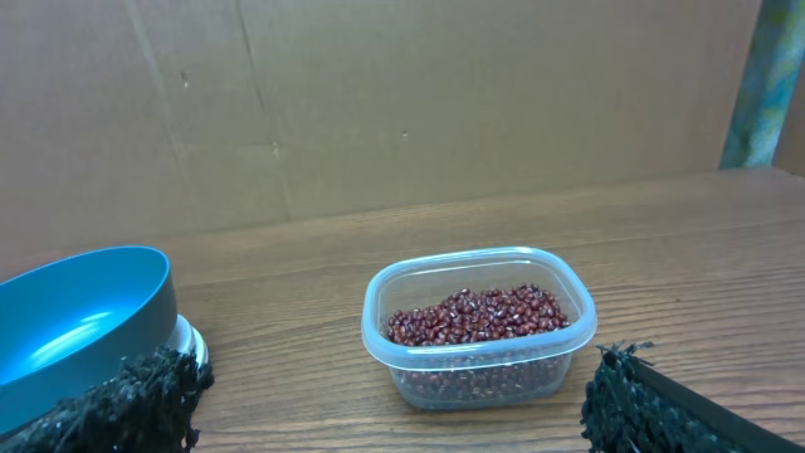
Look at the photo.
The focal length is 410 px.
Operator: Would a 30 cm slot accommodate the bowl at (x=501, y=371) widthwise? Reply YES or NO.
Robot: YES
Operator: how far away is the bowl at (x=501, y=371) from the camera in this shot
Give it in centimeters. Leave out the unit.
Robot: 26.3
